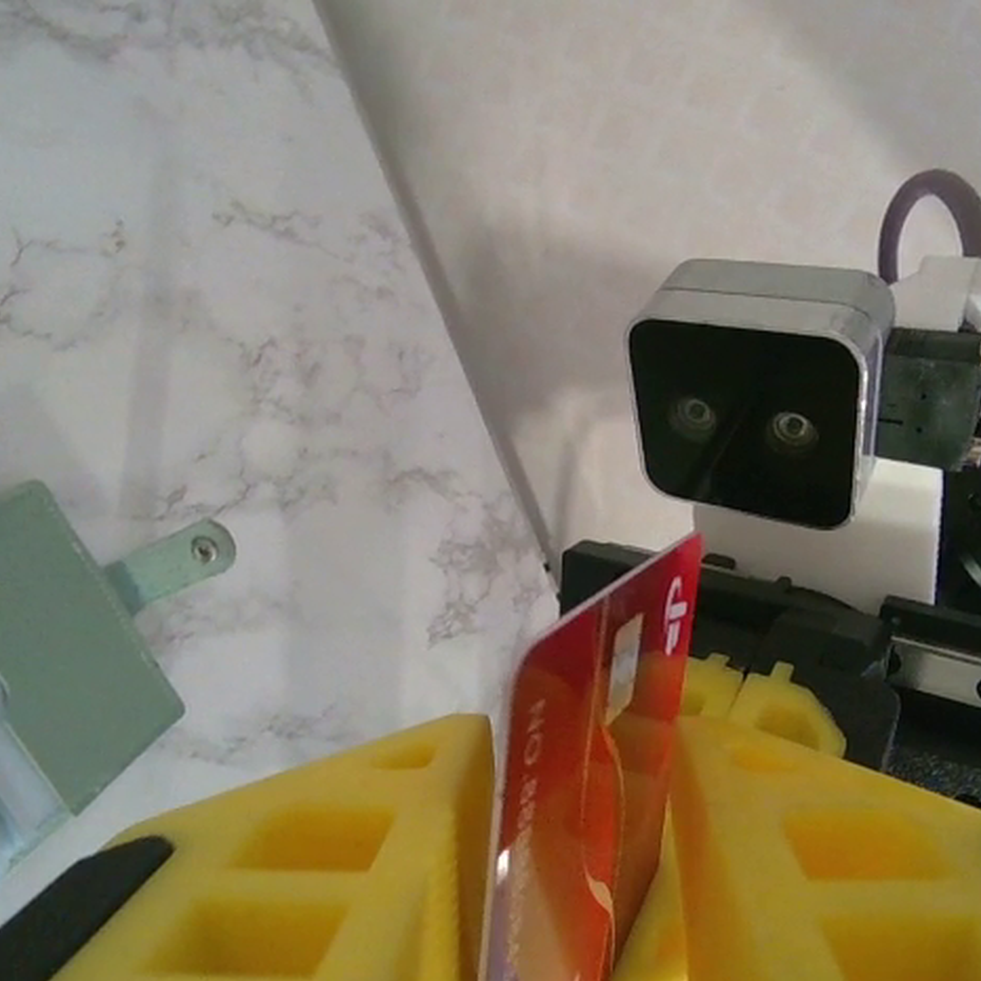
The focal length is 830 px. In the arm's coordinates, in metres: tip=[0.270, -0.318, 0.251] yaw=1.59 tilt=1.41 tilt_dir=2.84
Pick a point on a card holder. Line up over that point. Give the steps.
Card holder: pixel (32, 641)
Going straight down, the gripper lands at: (584, 758)
Error right in the image ≈ 0.045 m, ignoring height (the point only appears left of the landing spot because of the viewpoint)
Error up in the image ≈ 0.099 m
Image right, in the arm's axes = (cos(yaw), sin(yaw)) = (cos(1.59), sin(1.59)) = (-0.019, 1.000)
Image up, in the arm's axes = (-sin(yaw), cos(yaw)) = (-1.000, -0.019)
Move = error right × image right + error up × image up = 0.045 × (-0.019, 1.000) + 0.099 × (-1.000, -0.019) = (-0.100, 0.043) m
Goal = tip + move = (0.270, -0.318) + (-0.100, 0.043) = (0.170, -0.275) m
Length of the move = √((-0.100)² + 0.043²) = 0.109 m
Lined up before moving (within 0.02 m)? 0.109 ≥ 0.02, so no
